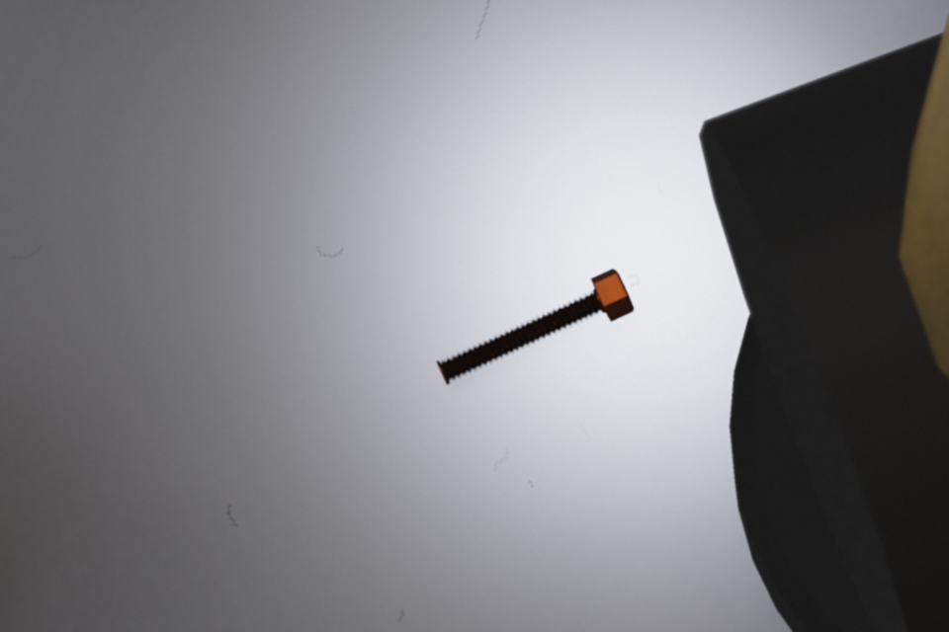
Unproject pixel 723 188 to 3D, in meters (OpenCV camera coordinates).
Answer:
(0.033, -0.017, 0.357)

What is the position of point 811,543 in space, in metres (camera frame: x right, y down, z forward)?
(0.055, 0.037, 0.433)

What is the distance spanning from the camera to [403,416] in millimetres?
482

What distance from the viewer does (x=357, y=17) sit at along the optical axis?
0.501m

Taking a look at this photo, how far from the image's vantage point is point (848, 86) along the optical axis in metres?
0.341

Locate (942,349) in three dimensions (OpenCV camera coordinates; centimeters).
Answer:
(5.3, 0.4, 30.5)

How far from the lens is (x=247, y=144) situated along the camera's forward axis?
49.8cm

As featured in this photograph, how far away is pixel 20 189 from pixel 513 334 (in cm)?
9.9

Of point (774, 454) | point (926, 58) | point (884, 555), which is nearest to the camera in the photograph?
point (884, 555)

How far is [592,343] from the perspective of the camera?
0.481 meters

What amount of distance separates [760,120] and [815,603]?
117mm

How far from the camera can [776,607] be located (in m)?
0.459

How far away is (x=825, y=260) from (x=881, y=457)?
0.96 inches

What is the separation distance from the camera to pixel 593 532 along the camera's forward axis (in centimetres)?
47.3

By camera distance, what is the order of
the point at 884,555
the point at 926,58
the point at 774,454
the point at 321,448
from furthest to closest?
the point at 321,448 → the point at 774,454 → the point at 926,58 → the point at 884,555

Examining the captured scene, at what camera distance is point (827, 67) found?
0.488m

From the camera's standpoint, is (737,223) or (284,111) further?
(284,111)

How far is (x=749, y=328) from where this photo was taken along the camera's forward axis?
446 mm

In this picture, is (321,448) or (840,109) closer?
(840,109)

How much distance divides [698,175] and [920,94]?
15.6cm

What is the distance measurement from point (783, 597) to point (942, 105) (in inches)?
7.67

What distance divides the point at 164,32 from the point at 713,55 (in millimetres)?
104
